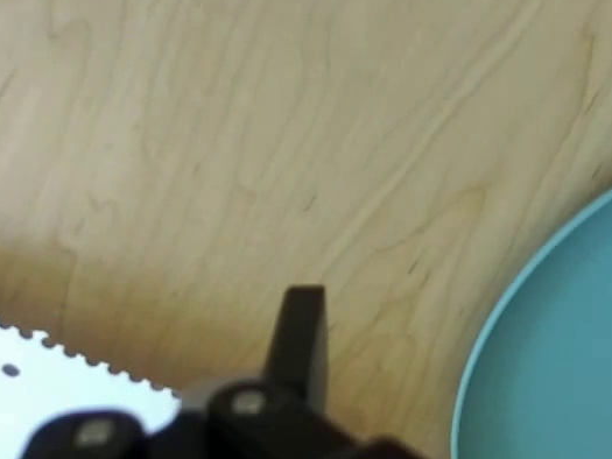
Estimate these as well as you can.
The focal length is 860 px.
### Estimate, in the real 3D scene, the distance from the spot at (1, 401) to the spot at (301, 227). Use millimetres. Just the number.
122

### Range to the spot at (93, 322), in millimetres? Just the number.
330

### whether the spot at (301, 227) is farther from the viewer than the spot at (286, 418)
Yes

### Tell me whether the spot at (77, 336) is closer to the camera than the spot at (408, 64).
No

### How far back from the lens is the spot at (1, 401), in millimetres? Just the number.
317

### Give me the depth of the spot at (406, 7). Use millimetres. Just the number.
280

